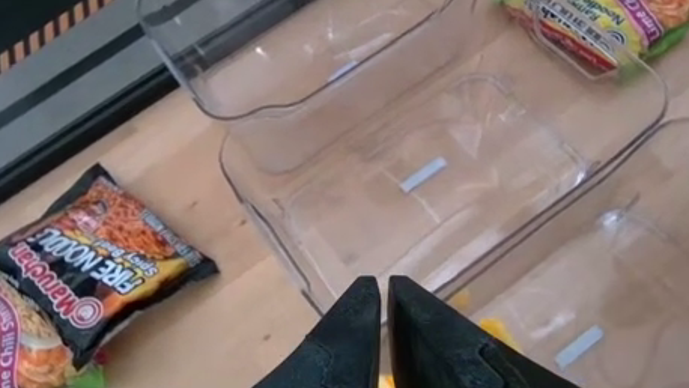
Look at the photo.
Operator: Could you work out the distance between the surface at x=163, y=149 and the surface at x=288, y=63?
Robot: Roughly 0.146 m.
Operator: How far off is the surface at x=399, y=161 from the surface at x=685, y=291?
Robot: About 0.233 m, straight-line.
Operator: Checking: how far is the surface at x=306, y=24 from the surface at x=197, y=281?
Robot: That's roughly 0.275 m.
Operator: Checking: how far is the surface at x=288, y=63 from my camera right now?
Robot: About 0.483 m.
Operator: Find which of the surface at x=57, y=199 and the surface at x=306, y=24 lies farther from the camera.
Robot: The surface at x=306, y=24.
